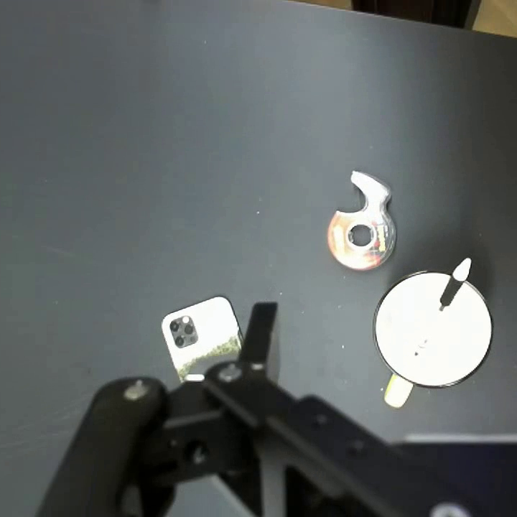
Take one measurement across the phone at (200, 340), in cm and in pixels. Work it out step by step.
Physical span ≈ 7.7 cm
Opposite edges: (169, 352), (238, 327)
Span in the image = √((238 - 169)² + (352 - 327)²) = 73 px
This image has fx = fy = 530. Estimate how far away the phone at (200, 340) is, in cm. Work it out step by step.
Distance from the camera = focal length · physical span / span in the image = 530 · 7.7 / 73 = 55.9 cm
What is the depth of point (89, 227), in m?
0.562
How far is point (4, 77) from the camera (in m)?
0.571
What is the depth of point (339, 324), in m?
0.528
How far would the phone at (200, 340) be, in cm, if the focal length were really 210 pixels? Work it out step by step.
Distance from the camera = focal length · physical span / span in the image = 210 · 7.7 / 73 = 22.2 cm
